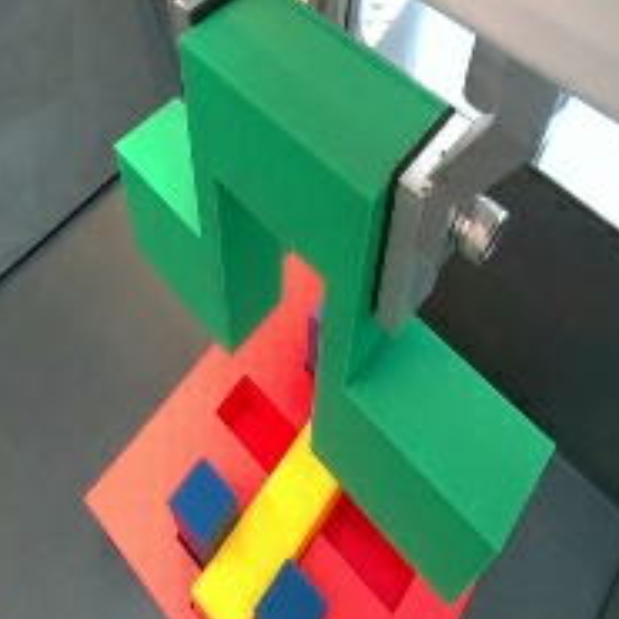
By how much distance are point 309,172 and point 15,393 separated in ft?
1.394

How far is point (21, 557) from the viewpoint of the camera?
387 millimetres

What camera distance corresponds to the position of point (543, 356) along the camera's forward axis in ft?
1.379

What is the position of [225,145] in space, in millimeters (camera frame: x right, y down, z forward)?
(-22, -32, 137)

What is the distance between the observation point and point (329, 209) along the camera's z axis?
11.8cm

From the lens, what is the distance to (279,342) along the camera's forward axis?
42.0 cm

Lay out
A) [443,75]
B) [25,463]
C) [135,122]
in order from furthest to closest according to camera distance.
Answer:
1. [443,75]
2. [135,122]
3. [25,463]

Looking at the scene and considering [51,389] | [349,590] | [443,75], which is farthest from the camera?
[443,75]

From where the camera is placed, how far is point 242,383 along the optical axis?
0.411 meters

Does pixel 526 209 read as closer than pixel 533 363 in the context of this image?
Yes

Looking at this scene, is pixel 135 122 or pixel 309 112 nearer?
pixel 309 112

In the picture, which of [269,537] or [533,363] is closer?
[269,537]

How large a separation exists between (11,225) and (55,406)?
0.153 m

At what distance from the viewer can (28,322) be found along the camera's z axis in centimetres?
47.4

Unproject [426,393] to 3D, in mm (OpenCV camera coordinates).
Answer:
(34, 18, 153)

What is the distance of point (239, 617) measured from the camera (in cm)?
30.6

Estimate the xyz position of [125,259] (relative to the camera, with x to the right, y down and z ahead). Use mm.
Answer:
(-184, -37, 511)

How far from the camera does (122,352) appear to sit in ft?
1.534

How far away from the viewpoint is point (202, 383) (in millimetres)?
400

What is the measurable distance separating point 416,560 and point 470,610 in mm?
268

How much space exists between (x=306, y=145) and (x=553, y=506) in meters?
0.404

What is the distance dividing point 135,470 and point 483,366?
0.301m
